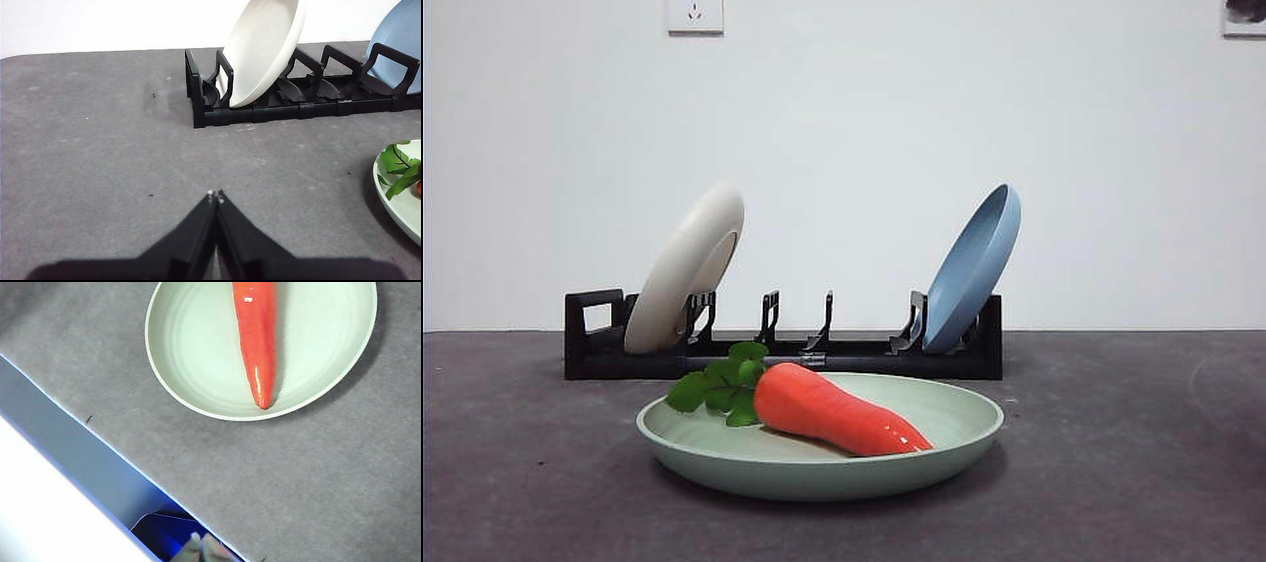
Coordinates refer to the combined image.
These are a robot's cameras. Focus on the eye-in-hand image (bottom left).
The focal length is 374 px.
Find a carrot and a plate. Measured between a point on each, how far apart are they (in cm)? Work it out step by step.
Carrot: pixel (255, 333), depth ≈ 31.3 cm
Plate: pixel (320, 351), depth ≈ 32.4 cm
Gap in the image plane ≈ 5.8 cm
Depth gap = 32.4 - 31.3 = 1.1 cm
Distance = √(gap in the image plane² + depth gap²) = √(5.8² + 1.1²) = 5.9 cm
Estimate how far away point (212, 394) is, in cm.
34.1
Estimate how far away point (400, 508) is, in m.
0.283
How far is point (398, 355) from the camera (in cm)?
30.8
